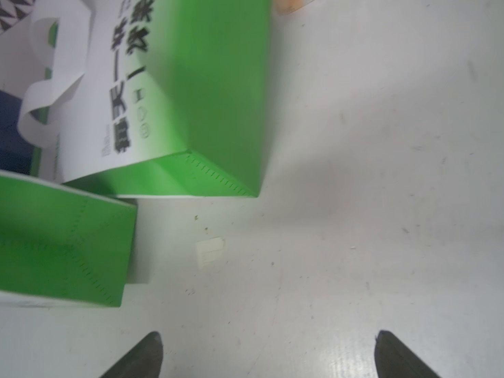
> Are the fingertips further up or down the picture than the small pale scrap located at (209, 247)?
down
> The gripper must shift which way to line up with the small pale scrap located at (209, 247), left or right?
left
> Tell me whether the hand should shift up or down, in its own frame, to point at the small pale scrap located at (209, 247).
down
